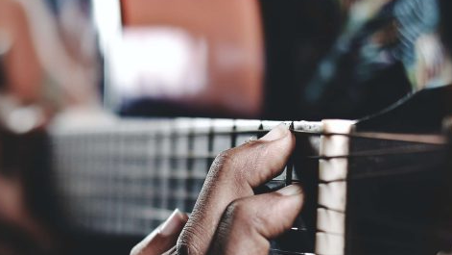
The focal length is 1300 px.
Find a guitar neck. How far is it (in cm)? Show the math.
Position in the image: (143, 165)
Edges: (57, 183), (321, 130)
Size in the image = √((321 - 57)² + (183 - 130)²) = 269 px
Real size ≈ 10.6 cm
Distance = focal length · real size / size in the image = 1300 · 10.6 / 269 = 51.2 cm
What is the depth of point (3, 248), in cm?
66.3
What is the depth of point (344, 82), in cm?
49.6
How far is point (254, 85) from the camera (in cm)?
51.7
